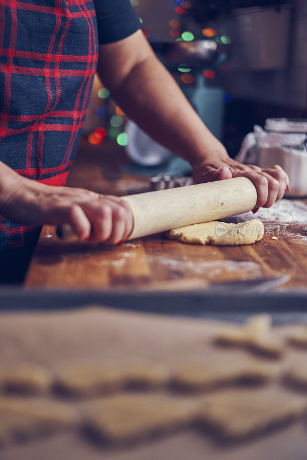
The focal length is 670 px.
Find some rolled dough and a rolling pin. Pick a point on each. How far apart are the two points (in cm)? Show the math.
Rolled dough: pixel (220, 233), depth ~ 112.2 cm
Rolling pin: pixel (184, 206), depth ~ 110.9 cm
Gap in the image plane ~ 7.4 cm
Depth gap = 112.2 - 110.9 = 1.3 cm
Distance = sqrt(gap in the image plane**2 + depth gap**2) = sqrt(7.4**2 + 1.3**2) = 7.5 cm
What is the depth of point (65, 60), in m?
1.23
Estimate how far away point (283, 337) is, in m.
0.85
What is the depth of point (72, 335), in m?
0.83
